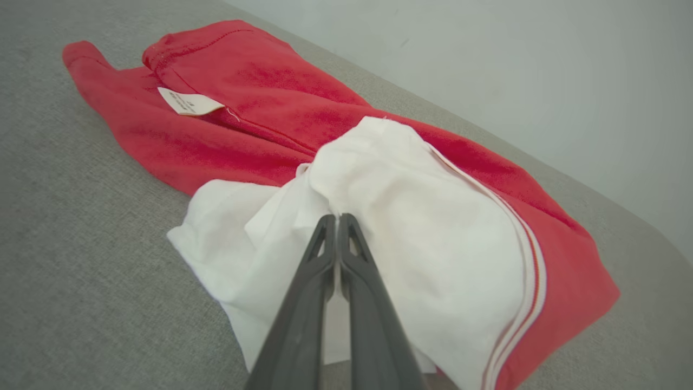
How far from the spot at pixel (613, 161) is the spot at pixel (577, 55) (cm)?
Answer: 21.4
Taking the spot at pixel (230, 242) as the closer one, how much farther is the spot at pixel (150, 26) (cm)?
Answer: 12.3
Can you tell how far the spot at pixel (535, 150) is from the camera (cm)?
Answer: 49.8
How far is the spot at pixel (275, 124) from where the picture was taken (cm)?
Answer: 17.4
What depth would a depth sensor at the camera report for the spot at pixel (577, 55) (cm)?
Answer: 38.2
